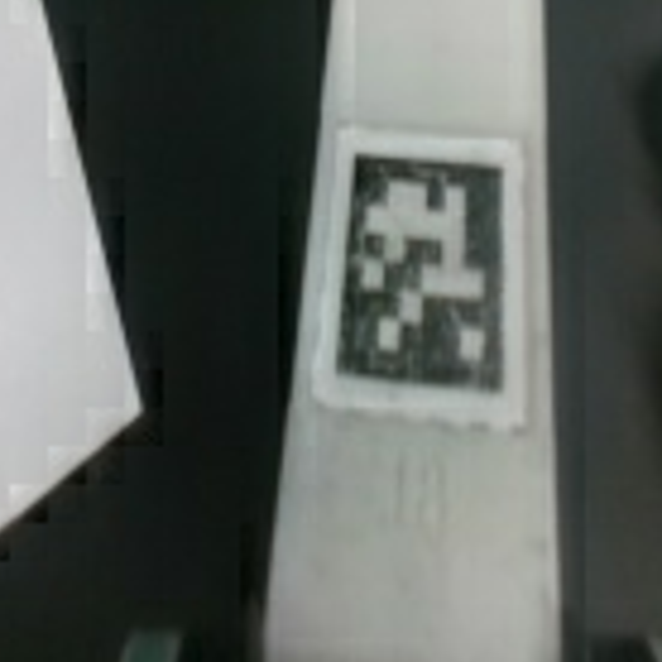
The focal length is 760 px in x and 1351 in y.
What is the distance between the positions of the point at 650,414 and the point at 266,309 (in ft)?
0.206

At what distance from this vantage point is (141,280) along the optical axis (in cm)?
13.4

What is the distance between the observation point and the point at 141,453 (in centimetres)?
12.3

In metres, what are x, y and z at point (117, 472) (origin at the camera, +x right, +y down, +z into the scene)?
(-0.034, 0.013, 0.122)

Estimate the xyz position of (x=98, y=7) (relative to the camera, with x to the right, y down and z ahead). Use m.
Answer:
(-0.048, -0.038, 0.159)

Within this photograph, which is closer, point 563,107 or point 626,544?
point 626,544

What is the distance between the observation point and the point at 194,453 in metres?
0.122

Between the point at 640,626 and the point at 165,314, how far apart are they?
0.263 feet

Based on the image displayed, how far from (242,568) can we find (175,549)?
0.035 ft

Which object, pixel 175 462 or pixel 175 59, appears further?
pixel 175 59

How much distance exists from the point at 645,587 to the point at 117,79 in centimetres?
10.9

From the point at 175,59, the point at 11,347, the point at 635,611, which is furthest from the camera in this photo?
the point at 175,59

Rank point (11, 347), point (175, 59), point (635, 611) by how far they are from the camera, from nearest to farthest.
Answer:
1. point (635, 611)
2. point (11, 347)
3. point (175, 59)

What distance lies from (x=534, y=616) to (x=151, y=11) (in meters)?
0.118

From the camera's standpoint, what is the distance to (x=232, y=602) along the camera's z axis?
113 mm

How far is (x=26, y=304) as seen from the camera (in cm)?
13.5

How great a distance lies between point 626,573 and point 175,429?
0.230 ft

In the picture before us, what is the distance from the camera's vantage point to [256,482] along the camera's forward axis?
0.119 meters

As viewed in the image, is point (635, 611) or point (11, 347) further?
point (11, 347)

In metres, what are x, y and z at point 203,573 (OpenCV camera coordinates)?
(-0.019, 0.020, 0.115)

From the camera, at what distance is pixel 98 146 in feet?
0.479

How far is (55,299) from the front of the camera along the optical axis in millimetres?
134

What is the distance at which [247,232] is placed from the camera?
0.445ft
